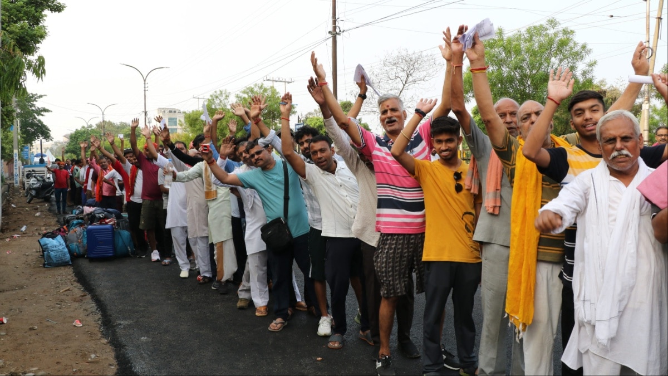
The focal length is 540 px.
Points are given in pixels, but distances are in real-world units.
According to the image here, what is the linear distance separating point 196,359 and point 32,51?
63.9 feet

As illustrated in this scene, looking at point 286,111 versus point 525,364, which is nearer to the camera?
point 525,364

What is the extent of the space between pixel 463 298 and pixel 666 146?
166cm

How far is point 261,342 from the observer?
5.09 metres

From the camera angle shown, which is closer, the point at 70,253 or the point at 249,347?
the point at 249,347

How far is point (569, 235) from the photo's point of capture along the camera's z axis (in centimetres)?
314

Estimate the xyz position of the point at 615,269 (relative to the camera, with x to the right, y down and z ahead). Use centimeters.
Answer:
(138, 40, 264)

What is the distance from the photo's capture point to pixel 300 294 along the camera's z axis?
6.93m

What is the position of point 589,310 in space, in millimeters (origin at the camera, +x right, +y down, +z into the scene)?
(1310, 627, 2764)

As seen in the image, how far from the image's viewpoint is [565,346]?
11.5 feet

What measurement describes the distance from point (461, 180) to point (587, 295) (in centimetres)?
142

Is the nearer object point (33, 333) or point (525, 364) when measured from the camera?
point (525, 364)

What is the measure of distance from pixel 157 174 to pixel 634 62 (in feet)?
25.4

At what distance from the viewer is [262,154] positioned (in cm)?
558

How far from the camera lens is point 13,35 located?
18812 mm

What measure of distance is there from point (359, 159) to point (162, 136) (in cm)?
367

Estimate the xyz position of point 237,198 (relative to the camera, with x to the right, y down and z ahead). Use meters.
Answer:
(-1.25, 0.14, 7.04)

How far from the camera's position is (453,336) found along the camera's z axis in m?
4.98

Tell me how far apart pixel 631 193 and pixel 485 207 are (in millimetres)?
1124

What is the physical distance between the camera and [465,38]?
3377 mm

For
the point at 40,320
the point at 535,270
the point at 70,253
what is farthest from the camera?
the point at 70,253

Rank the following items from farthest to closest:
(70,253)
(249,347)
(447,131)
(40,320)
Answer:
(70,253)
(40,320)
(249,347)
(447,131)

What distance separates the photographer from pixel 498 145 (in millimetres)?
3359
